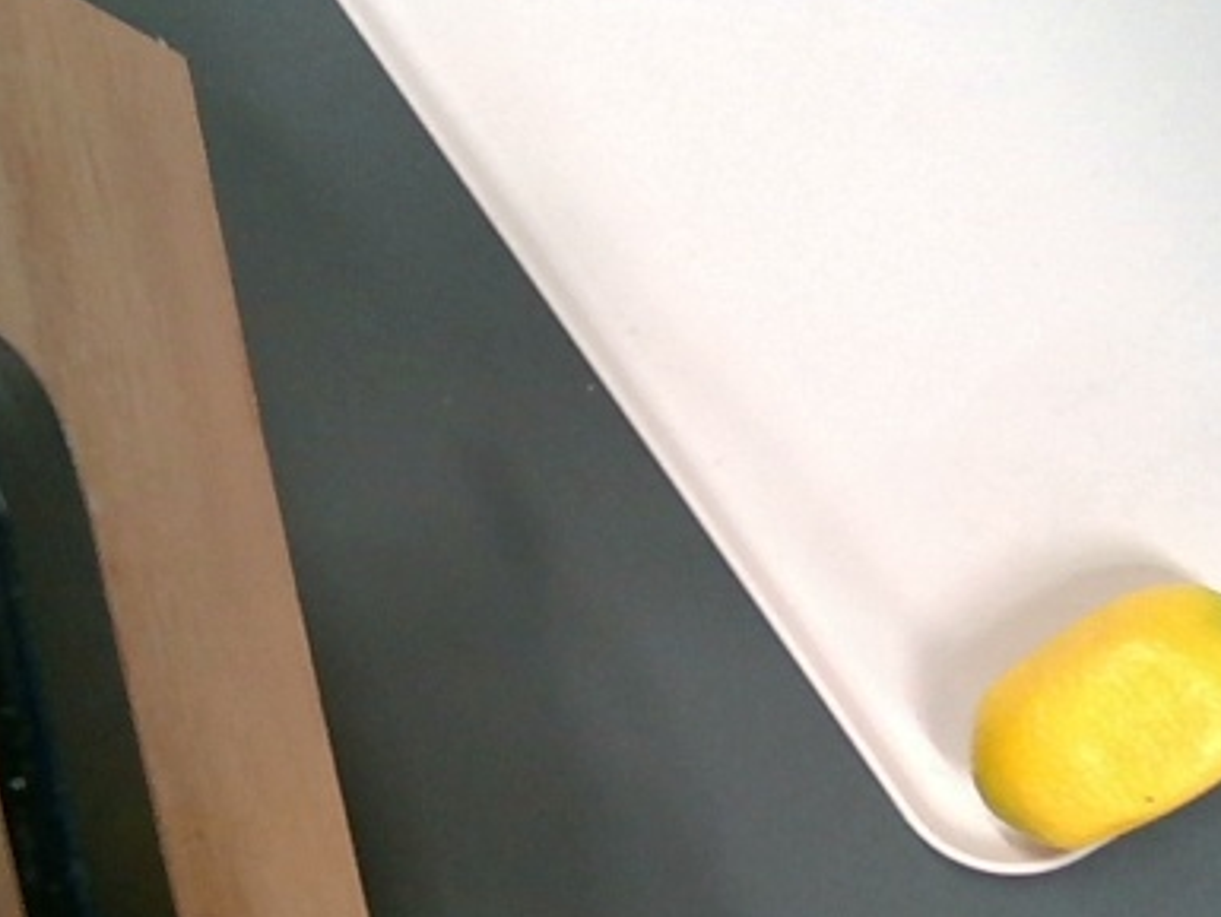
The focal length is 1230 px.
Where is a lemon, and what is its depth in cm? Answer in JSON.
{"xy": [1140, 709], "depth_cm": 30.2}
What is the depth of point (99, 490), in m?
0.182
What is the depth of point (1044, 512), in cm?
34.3
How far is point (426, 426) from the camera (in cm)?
38.8
